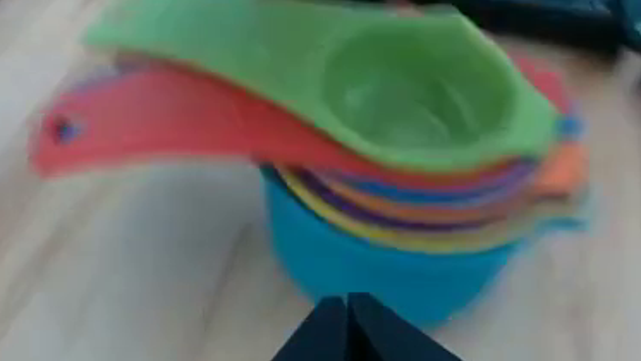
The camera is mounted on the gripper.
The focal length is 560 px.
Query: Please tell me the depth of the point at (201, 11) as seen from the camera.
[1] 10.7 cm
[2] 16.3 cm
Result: [2]
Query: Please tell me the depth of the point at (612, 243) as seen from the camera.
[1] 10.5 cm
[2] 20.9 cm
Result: [2]
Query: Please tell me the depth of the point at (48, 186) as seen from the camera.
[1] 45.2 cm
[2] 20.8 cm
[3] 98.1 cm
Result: [2]
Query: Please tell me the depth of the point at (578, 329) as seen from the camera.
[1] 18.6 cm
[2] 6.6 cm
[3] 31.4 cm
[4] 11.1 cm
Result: [1]
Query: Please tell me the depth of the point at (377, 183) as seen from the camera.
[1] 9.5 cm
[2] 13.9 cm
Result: [2]
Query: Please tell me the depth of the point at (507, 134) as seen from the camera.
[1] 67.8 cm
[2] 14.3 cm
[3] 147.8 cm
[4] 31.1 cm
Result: [2]
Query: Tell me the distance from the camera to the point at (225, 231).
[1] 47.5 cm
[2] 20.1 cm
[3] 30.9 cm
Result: [2]
